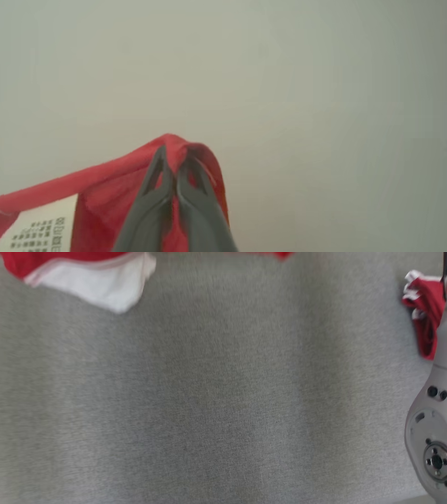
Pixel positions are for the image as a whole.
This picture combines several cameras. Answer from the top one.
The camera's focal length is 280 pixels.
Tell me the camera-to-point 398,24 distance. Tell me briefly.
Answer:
28.0 cm, roughly.
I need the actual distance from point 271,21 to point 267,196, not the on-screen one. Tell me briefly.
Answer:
About 17.5 cm, straight-line.
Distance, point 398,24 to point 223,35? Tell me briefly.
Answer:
Straight line: 15.9 cm.
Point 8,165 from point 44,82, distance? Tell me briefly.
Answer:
roughly 11.1 cm
